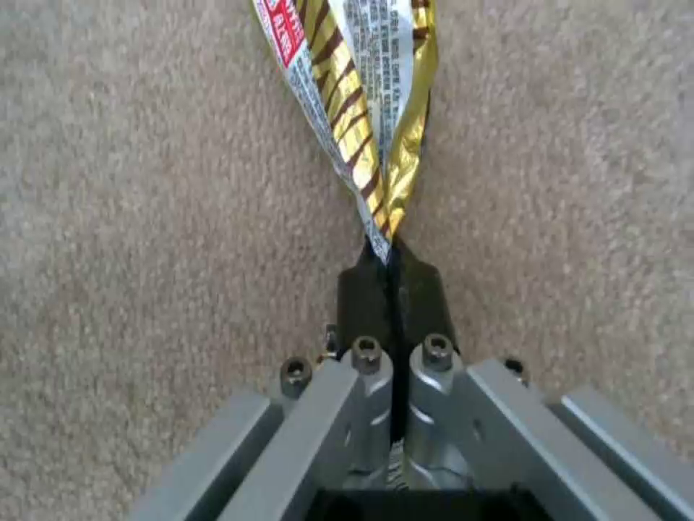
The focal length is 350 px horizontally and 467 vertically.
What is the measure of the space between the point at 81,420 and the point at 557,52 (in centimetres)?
20.5

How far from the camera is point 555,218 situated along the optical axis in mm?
129

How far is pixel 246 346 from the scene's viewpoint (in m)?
0.13

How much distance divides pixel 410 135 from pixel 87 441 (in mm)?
141

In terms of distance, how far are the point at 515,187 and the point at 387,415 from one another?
0.08 m

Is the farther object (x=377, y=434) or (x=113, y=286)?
(x=113, y=286)

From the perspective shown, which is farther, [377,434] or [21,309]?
[21,309]

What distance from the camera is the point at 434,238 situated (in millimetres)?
129

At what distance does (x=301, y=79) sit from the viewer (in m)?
0.12

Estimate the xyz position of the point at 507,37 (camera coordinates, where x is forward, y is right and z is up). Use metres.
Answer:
(0.135, 0.061, 0.065)

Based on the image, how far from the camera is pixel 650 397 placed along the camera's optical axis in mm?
123

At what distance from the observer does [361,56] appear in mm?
115

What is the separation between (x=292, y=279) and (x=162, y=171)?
59 mm

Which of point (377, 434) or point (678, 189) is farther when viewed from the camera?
point (678, 189)

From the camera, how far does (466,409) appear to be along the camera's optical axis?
0.269 feet

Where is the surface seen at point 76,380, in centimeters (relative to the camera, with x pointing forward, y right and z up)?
(12.8, -9.9, -3.3)

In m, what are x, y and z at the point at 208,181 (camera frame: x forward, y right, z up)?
(0.133, -0.052, 0.023)

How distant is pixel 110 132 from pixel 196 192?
0.127 ft

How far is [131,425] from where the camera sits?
127mm

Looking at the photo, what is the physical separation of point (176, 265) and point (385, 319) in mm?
80

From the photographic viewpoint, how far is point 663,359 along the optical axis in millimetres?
124
